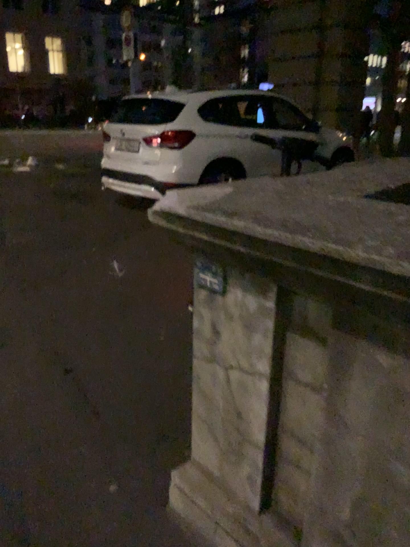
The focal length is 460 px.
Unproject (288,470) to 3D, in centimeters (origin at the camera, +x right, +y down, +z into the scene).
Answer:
(22, 54, 122)

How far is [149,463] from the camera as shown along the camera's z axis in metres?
1.76

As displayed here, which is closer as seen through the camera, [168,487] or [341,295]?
[341,295]

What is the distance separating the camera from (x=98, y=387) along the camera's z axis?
88.6 inches

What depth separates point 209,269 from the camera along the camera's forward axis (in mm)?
1205

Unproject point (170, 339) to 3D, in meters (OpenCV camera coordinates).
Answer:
(-0.20, 0.43, 2.73)

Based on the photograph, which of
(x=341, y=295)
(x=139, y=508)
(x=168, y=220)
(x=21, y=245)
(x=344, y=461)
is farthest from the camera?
(x=21, y=245)

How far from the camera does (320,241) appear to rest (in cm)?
82

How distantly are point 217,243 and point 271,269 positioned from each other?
0.15 m

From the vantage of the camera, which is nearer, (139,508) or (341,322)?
(341,322)

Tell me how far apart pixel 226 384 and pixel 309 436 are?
26 centimetres

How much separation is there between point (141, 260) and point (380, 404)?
3410 mm

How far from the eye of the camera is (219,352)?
1264 millimetres

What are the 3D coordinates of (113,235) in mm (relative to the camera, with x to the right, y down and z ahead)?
(-984, -351, 4953)

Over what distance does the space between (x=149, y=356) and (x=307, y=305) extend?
64.4 inches

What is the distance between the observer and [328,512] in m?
1.08

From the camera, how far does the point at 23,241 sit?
4.70 m

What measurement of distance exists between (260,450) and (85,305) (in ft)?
7.30

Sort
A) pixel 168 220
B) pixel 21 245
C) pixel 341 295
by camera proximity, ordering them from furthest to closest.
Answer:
pixel 21 245 > pixel 168 220 > pixel 341 295

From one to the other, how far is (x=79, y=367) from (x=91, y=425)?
50 centimetres

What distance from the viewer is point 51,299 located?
3320mm

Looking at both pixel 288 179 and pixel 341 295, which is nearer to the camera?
pixel 341 295

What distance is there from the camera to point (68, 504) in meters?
1.58
